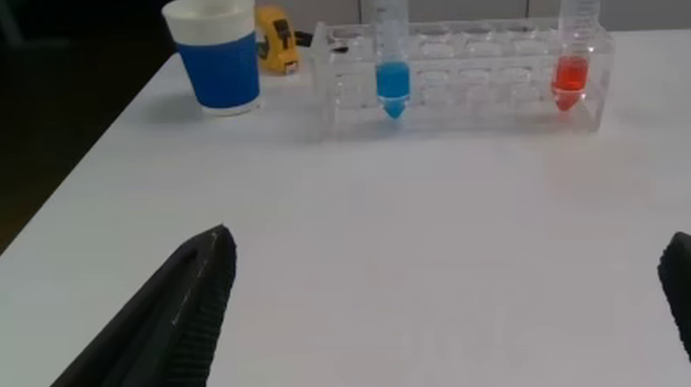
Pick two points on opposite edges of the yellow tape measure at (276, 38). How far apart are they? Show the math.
Real size ≈ 6.6 cm
Opposite edges: (275, 5), (278, 71)
Apparent size = √((278 - 275)² + (71 - 5)²) = 66 px
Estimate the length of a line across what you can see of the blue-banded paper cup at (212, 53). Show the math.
Real size ≈ 6.4 cm
Opposite edges: (181, 55), (256, 51)
Apparent size = √((256 - 181)² + (55 - 51)²) = 75 px
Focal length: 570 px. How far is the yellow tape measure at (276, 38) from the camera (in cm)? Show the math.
Distance from the camera = focal length · real size / apparent size = 570 · 6.6 / 66 = 57.0 cm
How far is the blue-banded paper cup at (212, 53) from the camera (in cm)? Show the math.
Distance from the camera = focal length · real size / apparent size = 570 · 6.4 / 75 = 48.6 cm
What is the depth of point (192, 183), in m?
0.430
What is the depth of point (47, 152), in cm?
207.5
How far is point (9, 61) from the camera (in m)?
2.743
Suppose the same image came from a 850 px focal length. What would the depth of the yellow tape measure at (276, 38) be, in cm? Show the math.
Distance from the camera = focal length · real size / apparent size = 850 · 6.6 / 66 = 85.0 cm
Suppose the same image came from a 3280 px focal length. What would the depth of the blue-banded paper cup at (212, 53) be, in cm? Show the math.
Distance from the camera = focal length · real size / apparent size = 3280 · 6.4 / 75 = 279.9 cm
